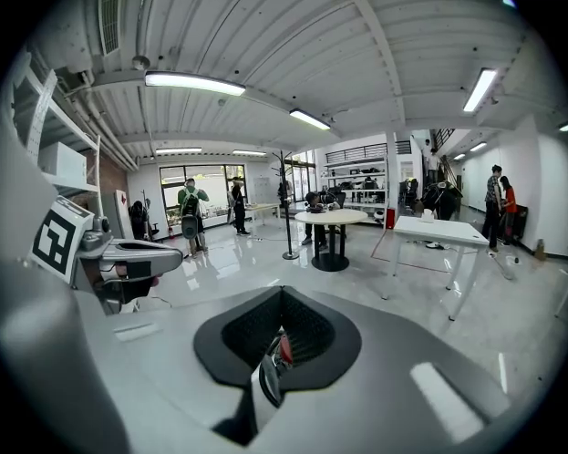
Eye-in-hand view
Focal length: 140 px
1. what depth is the spot at x=380, y=211 at
Maybe 3.01 meters.
2. what depth is the spot at x=272, y=194 at
Maybe 5.91 meters.
3. what depth is the spot at x=347, y=186 at
Maybe 3.48 meters.
4. what depth is the spot at x=284, y=134 at
Maybe 3.46 meters.
